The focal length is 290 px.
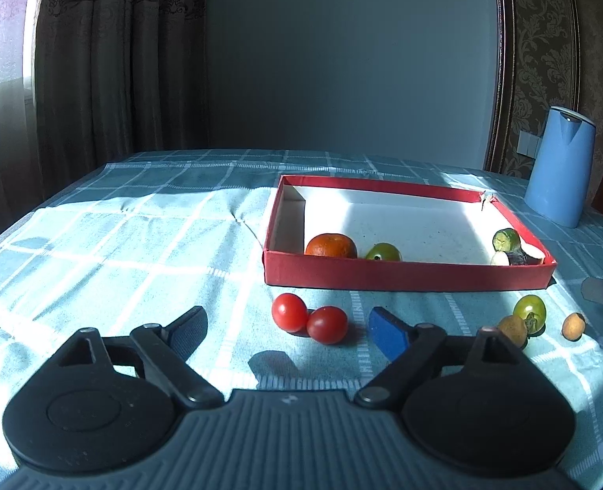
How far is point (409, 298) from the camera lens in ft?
0.787

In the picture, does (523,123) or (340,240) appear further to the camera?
(523,123)

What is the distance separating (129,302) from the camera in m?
0.208

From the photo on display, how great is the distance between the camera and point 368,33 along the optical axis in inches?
36.28

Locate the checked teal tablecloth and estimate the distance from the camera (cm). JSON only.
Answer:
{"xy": [140, 233], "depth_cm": 30.0}

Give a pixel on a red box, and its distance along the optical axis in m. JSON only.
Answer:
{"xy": [406, 272], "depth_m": 0.232}

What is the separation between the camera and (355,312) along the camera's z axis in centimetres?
22.3

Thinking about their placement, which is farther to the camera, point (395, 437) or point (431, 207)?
point (431, 207)

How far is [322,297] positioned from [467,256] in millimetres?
188

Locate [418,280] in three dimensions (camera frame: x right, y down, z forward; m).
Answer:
(0.100, 0.030, 0.237)

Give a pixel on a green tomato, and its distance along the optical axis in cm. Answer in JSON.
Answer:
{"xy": [530, 311], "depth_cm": 18.7}

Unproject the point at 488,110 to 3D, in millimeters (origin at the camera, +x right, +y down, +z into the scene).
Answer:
(730, -513, 879)

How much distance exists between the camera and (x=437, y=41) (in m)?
0.856

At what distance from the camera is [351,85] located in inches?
41.28

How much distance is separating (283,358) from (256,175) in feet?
1.192

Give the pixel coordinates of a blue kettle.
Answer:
[559,171]

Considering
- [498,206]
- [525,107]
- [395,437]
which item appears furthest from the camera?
[525,107]

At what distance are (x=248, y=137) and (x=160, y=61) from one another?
0.536m

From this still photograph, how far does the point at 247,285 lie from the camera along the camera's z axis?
0.796 feet

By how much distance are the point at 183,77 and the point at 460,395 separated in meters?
1.338

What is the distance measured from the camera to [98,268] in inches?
9.45
